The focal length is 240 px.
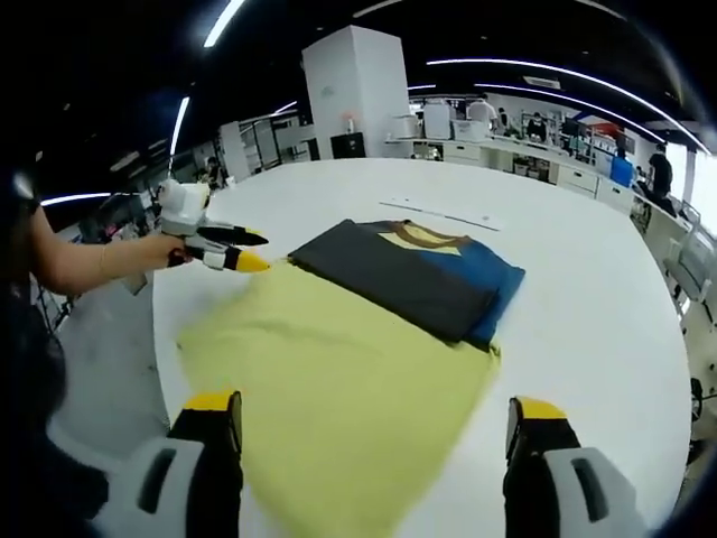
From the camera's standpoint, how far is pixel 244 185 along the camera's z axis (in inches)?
50.09

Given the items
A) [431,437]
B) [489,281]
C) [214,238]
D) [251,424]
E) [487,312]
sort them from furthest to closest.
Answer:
[214,238] → [489,281] → [487,312] → [251,424] → [431,437]

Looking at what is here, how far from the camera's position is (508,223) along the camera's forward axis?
0.40 meters

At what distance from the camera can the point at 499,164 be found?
2.36m

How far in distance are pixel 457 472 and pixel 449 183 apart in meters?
0.69

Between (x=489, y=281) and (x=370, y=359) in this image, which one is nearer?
(x=370, y=359)

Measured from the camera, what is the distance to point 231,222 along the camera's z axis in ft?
2.21

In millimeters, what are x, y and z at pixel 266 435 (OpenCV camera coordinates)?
(-89, 129, 161)

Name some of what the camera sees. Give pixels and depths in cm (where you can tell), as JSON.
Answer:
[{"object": "yellow template", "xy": [336, 381], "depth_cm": 19.7}, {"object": "thin white strip", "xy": [429, 212], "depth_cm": 47.4}, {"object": "white table", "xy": [583, 280]}, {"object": "folded garment", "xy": [415, 275], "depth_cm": 30.1}]

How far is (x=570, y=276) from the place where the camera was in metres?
0.26

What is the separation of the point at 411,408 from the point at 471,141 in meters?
2.44

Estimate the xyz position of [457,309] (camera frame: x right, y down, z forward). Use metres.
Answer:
(0.095, 0.025, 0.242)

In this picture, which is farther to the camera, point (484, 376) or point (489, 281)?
point (489, 281)

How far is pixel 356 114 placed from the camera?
2467mm

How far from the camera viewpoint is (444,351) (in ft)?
0.68

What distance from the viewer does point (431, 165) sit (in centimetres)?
84.8

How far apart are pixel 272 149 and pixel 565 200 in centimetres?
653.5

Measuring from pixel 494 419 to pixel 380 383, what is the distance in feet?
0.34
